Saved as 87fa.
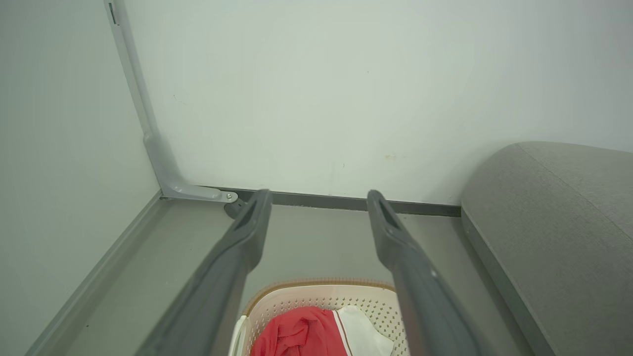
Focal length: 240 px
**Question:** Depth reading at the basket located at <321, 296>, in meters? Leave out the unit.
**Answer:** 0.451

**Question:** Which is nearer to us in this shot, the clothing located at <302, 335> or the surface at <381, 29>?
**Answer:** clothing located at <302, 335>

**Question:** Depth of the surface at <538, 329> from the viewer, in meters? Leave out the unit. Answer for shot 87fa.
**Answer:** 0.430

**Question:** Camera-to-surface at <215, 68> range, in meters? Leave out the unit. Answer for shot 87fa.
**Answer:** 0.534

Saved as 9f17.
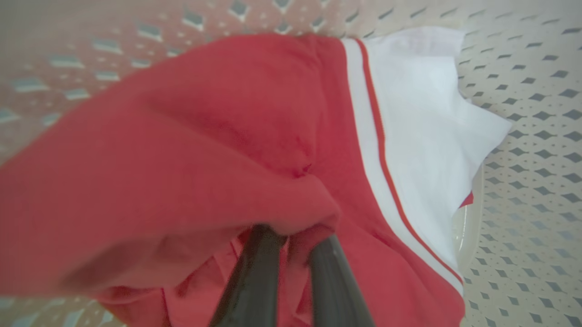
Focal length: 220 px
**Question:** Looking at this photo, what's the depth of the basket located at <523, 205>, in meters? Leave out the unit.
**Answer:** 0.146

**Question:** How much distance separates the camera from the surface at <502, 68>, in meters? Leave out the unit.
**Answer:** 0.130

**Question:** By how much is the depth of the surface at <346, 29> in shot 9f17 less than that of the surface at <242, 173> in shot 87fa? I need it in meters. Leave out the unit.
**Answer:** 0.605

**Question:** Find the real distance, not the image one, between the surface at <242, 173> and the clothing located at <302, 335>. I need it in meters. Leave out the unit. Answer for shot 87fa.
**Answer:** 0.472

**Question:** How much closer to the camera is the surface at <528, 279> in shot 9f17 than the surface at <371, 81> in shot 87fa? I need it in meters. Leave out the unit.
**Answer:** 0.411

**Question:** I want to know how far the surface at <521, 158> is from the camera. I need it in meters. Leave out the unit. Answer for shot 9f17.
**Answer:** 0.141

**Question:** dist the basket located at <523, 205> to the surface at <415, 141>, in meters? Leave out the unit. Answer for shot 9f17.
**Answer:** 0.095

